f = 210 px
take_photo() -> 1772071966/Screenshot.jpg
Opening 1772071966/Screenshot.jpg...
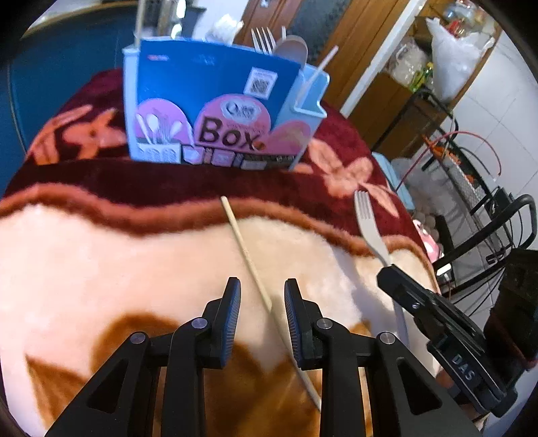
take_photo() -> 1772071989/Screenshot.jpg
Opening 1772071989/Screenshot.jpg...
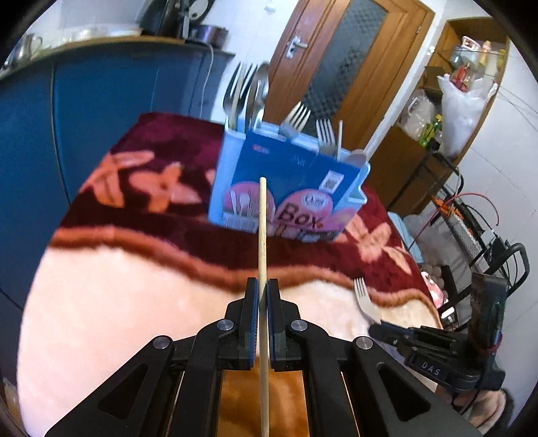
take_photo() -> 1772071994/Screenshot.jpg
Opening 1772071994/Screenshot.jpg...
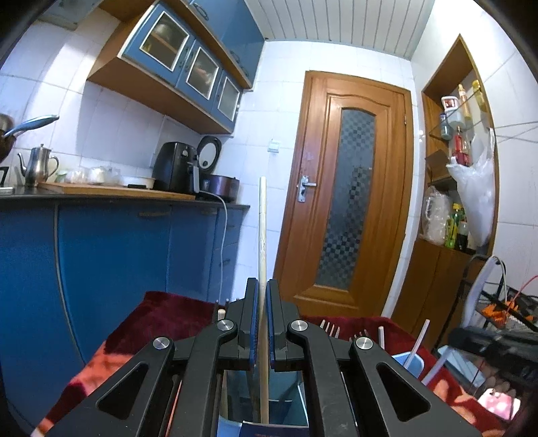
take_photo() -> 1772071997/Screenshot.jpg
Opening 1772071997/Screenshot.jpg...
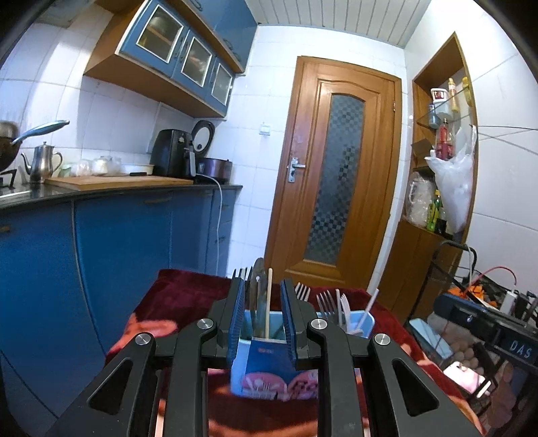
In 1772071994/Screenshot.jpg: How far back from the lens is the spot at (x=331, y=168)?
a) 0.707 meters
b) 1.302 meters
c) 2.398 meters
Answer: b
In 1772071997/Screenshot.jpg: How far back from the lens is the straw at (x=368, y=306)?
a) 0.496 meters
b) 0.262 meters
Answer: b
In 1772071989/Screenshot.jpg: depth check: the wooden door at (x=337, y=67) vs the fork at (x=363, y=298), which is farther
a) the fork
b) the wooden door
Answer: b
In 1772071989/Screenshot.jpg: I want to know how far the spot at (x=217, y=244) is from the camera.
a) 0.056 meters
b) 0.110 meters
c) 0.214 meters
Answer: c
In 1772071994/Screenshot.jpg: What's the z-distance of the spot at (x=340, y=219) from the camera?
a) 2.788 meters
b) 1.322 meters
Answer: b
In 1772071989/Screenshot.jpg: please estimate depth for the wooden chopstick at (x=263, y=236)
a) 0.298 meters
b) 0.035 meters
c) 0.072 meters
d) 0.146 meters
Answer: d
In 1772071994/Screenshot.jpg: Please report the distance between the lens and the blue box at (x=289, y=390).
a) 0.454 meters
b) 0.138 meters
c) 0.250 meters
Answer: b
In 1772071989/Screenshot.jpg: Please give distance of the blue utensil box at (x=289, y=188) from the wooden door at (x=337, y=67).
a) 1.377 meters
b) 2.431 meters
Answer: a
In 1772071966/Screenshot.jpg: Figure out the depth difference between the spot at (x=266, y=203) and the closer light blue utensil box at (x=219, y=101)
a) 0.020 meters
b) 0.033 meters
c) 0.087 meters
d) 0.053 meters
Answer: d
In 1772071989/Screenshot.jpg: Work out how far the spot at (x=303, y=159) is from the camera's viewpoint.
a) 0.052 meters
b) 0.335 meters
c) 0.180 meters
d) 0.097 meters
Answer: c
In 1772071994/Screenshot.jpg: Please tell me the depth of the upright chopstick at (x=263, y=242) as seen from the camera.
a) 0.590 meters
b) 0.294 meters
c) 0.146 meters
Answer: c
